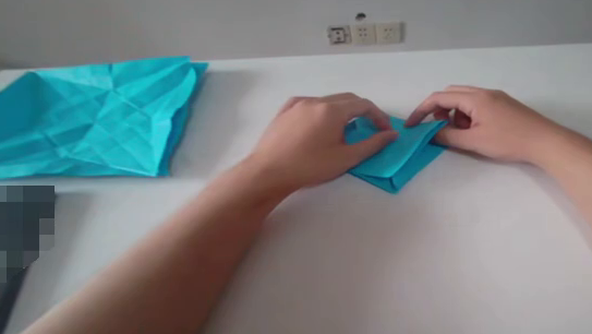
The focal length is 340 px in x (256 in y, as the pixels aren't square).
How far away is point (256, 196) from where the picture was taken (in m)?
0.260

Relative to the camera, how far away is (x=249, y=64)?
1.548 feet

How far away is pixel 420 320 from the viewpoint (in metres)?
0.216

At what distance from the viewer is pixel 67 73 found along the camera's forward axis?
50.1 centimetres

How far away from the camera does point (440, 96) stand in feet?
0.974

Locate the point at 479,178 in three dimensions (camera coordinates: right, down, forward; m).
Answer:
(0.166, 0.012, 0.278)

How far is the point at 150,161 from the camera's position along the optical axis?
1.220 ft

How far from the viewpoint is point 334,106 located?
288 millimetres

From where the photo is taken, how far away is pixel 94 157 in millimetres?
403

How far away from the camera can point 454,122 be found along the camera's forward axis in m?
0.326

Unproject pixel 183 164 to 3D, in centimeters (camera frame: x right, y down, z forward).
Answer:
(-10.3, -0.2, 38.0)

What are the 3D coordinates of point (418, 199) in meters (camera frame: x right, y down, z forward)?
(0.108, 0.038, 0.282)
